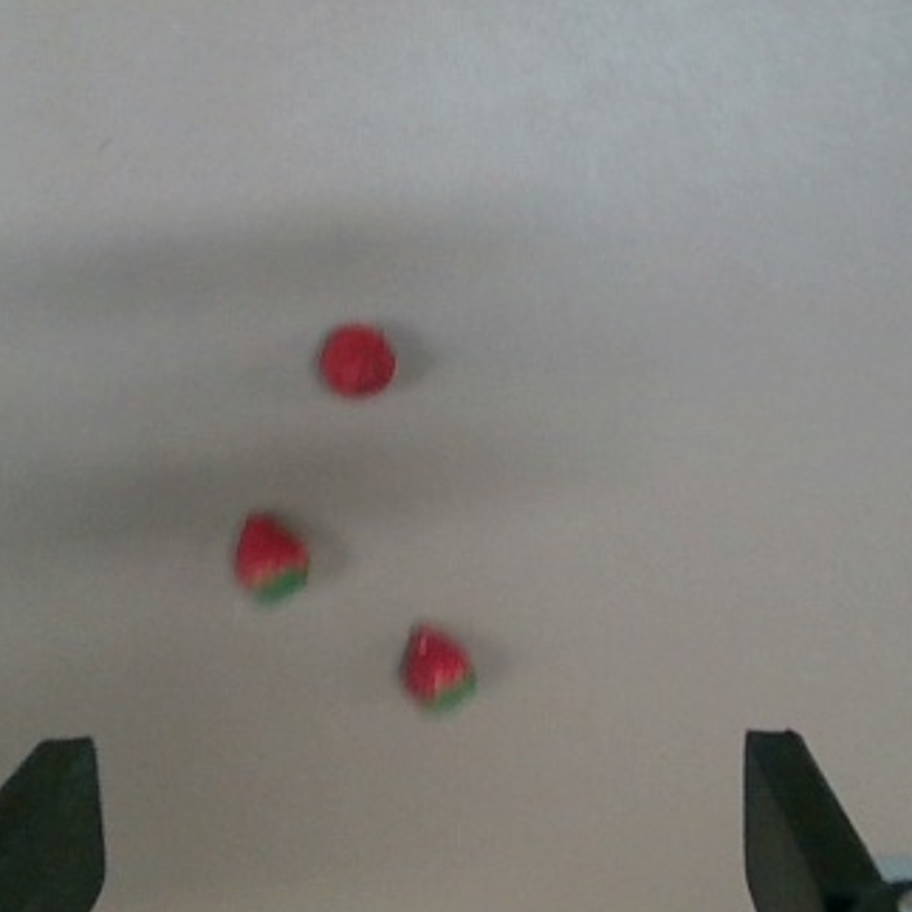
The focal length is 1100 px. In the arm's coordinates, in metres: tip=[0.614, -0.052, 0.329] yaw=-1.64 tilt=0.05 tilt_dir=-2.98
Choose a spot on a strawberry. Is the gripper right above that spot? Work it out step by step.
Strawberry: at (272, 560)
Spot straight below the gripper: (455, 365)
Offset right in the picture ≈ -0.082 m
Offset up in the picture ≈ -0.083 m
Picture right, in the arm's axes = (cos(yaw), sin(yaw)) = (cos(-1.64), sin(-1.64)) = (-0.069, -0.998)
Picture up, in the arm's axes = (-sin(yaw), cos(yaw)) = (0.998, -0.069)
Move = offset right · picture right + offset up · picture up = -0.082 · (-0.069, -0.998) + (-0.083) · (0.998, -0.069) = (-0.077, 0.088) m
New position = tip + move = (0.614, -0.052) + (-0.077, 0.088) = (0.537, 0.036) m
Distance to move = √((-0.077)² + 0.088²) = 0.117 m
Lined up (within 0.02 m)? 0.117 ≥ 0.02, so no
